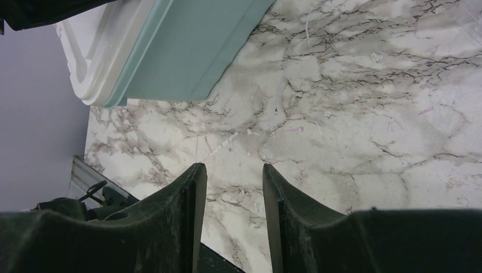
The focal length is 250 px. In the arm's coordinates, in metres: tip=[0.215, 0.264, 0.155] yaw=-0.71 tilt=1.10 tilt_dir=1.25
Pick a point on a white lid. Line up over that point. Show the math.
White lid: at (98, 34)
Spot straight below the gripper: (318, 165)
Error right in the image ≈ -0.146 m
Error up in the image ≈ 0.126 m
Image right, in the arm's axes = (cos(yaw), sin(yaw)) = (cos(-0.71), sin(-0.71)) = (0.758, -0.652)
Image up, in the arm's axes = (-sin(yaw), cos(yaw)) = (0.652, 0.758)
Move = error right × image right + error up × image up = -0.146 × (0.758, -0.652) + 0.126 × (0.652, 0.758) = (-0.029, 0.191) m
Target = tip + move = (0.215, 0.264) + (-0.029, 0.191) = (0.186, 0.455) m
Length of the move = √((-0.029)² + 0.191²) = 0.193 m
Already lined up (within 0.02 m)? 0.193 ≥ 0.02, so no
